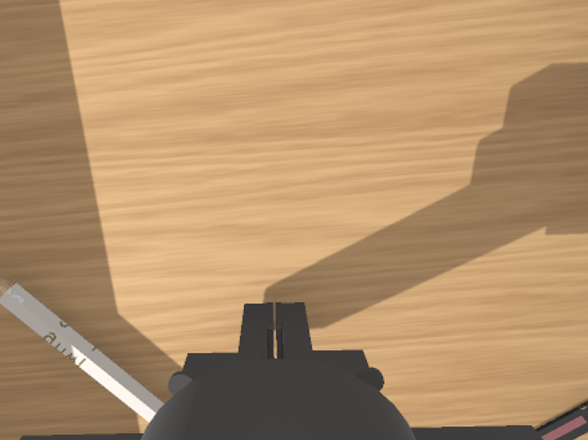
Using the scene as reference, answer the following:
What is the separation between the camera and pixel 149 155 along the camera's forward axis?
144 mm

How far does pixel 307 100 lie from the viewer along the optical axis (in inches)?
5.66

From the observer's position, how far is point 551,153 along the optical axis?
0.498 ft

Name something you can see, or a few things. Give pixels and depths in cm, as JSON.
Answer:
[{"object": "pencil", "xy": [72, 345], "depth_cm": 14.5}]

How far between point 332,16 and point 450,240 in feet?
0.257

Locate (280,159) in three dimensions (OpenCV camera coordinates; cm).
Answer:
(-0.4, -1.9, 14.7)

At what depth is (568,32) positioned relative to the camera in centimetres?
14.5

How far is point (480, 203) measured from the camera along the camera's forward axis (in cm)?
15.3

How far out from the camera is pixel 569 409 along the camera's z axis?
17.0cm

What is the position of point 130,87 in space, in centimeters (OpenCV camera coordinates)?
(-4.9, -3.9, 14.0)

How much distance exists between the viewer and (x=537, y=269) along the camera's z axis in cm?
15.9

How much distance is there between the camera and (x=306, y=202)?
0.491 feet

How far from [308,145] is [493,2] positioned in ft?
0.218

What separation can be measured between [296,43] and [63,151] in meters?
0.078
